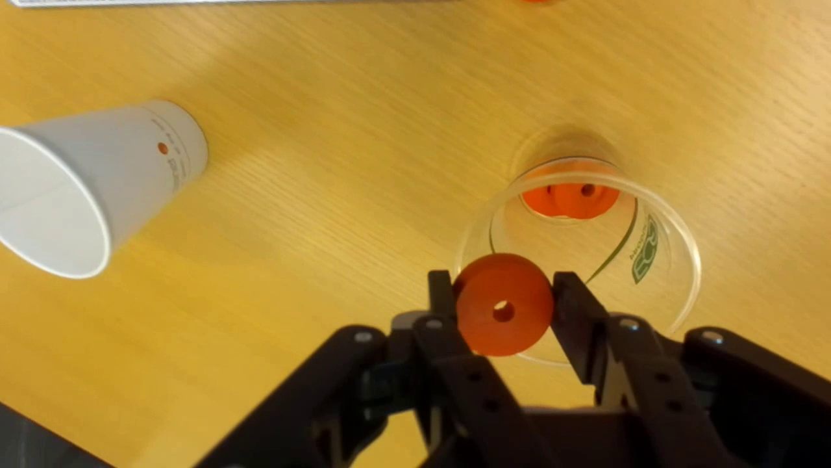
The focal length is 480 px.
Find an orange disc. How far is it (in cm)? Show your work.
Position in the image: (500, 286)
Opposite edges: (498, 253), (511, 354)
Size in the image = sqrt((511 - 498)**2 + (354 - 253)**2) = 102 px
Actual size ~ 3.6 cm
Distance = focal length * actual size / size in the image = 480 * 3.6 / 102 = 16.9 cm
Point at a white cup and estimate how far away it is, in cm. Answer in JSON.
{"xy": [96, 166], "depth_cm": 25.1}
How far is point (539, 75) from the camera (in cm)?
25.9
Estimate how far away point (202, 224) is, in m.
0.376
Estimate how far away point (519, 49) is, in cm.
25.5
